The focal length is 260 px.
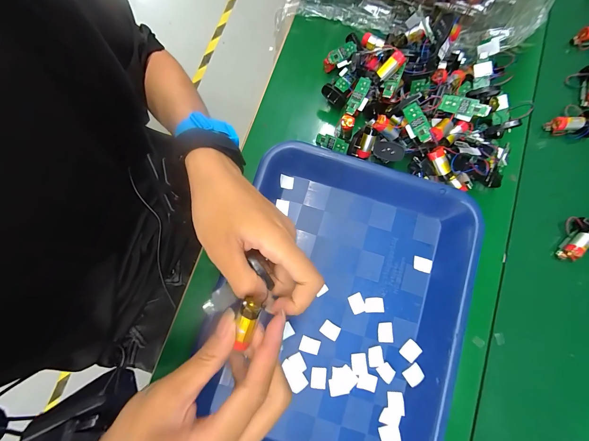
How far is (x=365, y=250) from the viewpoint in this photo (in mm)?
307

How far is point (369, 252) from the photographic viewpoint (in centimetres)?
30.7

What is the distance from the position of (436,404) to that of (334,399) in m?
0.098

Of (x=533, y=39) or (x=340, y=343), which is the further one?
(x=533, y=39)

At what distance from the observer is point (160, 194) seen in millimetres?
244

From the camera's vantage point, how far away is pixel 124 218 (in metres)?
0.303

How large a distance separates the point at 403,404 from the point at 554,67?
0.479 m

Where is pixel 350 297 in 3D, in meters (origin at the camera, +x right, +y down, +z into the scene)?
(0.062, 0.087, 0.294)

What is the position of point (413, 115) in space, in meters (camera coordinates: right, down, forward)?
(0.124, -0.109, 0.273)

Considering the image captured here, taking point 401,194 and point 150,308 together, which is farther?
point 150,308

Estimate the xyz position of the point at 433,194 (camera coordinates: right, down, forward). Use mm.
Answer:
(155, -29, 291)

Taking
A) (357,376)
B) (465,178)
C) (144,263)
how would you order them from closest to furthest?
(357,376), (465,178), (144,263)

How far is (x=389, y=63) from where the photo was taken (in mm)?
284

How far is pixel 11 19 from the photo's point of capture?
16.0cm

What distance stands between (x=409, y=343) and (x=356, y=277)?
0.295ft

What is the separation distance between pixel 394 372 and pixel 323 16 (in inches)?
18.08

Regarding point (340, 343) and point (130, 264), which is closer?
point (340, 343)

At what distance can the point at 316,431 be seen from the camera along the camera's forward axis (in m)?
0.274

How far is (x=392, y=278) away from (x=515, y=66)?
13.74 inches

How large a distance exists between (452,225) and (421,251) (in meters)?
0.043

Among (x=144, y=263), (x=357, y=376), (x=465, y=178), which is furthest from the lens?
(x=144, y=263)

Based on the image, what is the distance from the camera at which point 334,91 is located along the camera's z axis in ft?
1.023

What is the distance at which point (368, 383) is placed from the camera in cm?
28.1
